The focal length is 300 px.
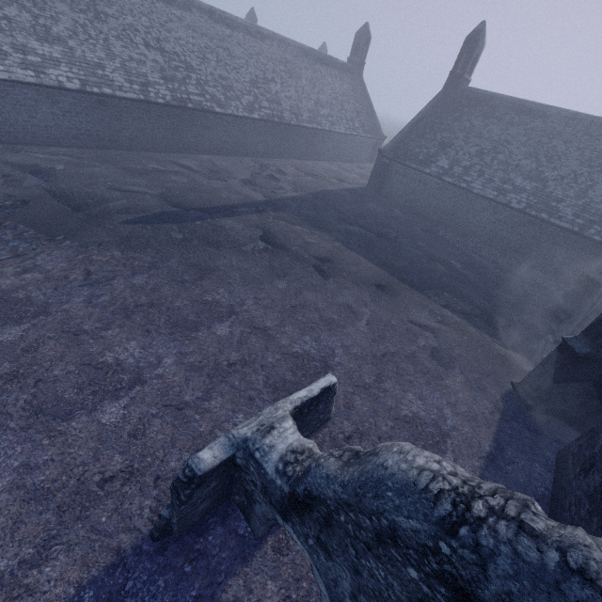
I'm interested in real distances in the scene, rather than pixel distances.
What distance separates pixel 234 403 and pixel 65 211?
35.2 ft

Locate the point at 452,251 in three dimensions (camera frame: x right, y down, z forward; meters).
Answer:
(9.55, -3.10, 18.92)

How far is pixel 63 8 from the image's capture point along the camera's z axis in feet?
54.5

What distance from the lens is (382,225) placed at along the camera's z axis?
19703 millimetres

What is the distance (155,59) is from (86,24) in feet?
12.2

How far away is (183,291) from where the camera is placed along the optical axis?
9.57 metres

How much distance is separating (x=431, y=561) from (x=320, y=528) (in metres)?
1.50

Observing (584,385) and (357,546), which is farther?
(584,385)

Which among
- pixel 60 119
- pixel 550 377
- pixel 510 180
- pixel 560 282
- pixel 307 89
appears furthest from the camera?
pixel 307 89

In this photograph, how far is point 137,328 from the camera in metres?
7.91

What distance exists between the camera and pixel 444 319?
39.7 feet

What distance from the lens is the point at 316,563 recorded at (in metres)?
3.68

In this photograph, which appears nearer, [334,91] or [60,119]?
[60,119]

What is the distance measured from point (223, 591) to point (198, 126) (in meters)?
25.1

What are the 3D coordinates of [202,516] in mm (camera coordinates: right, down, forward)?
(-1614, 3544, 4941)

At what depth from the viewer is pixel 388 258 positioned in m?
15.6

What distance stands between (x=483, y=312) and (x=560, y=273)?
36.7 ft

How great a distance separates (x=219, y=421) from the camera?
21.1 ft

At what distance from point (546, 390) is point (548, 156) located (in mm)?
20415

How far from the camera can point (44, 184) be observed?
42.5 ft

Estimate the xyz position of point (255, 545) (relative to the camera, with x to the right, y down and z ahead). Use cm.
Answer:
(-75, 399, 492)

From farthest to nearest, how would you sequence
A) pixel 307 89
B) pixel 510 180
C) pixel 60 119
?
pixel 307 89
pixel 510 180
pixel 60 119
